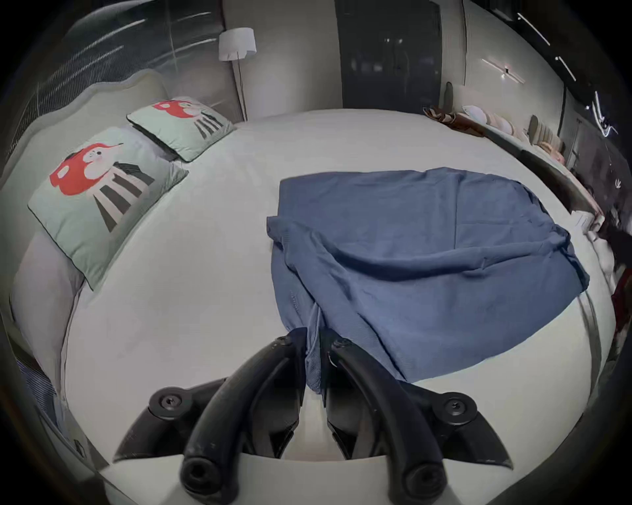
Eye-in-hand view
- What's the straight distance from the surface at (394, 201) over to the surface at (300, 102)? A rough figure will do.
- 101 in.
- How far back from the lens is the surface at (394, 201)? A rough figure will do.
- 10 in.
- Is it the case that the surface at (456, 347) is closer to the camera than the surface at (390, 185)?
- Yes.
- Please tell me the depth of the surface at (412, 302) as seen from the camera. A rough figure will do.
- 6 in.
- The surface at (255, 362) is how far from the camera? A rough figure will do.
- 3 in.
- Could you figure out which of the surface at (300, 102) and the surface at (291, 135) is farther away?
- The surface at (300, 102).
